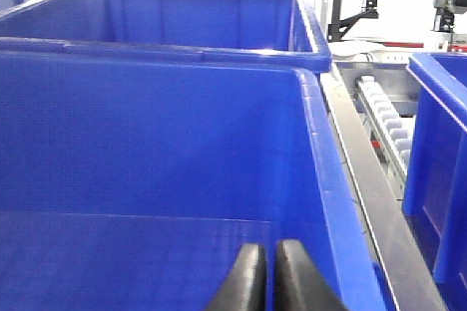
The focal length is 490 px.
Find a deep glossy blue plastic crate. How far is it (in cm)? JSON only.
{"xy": [119, 177], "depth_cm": 47.0}
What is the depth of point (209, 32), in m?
0.902
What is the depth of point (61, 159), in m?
0.461
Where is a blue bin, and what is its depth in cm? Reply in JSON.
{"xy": [222, 21], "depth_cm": 89.5}
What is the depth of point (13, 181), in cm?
47.1
